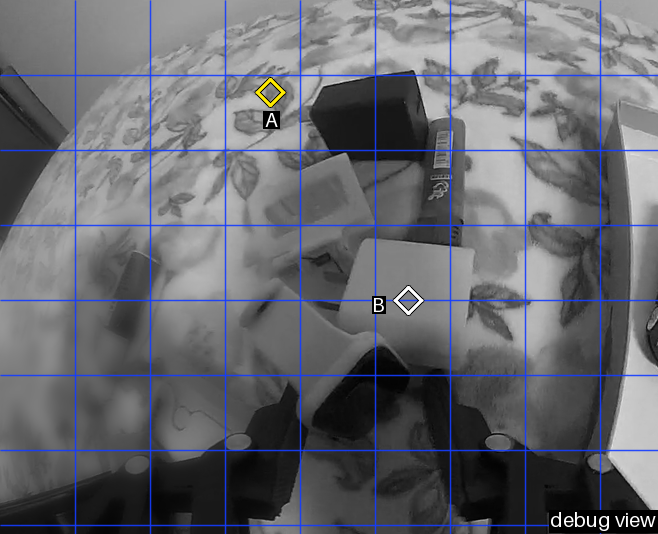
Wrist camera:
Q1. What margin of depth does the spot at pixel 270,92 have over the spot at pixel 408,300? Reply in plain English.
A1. The spot at pixel 270,92 is 0.148 m farther back.

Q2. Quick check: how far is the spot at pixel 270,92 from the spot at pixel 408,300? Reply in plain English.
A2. They're about 0.227 m apart.

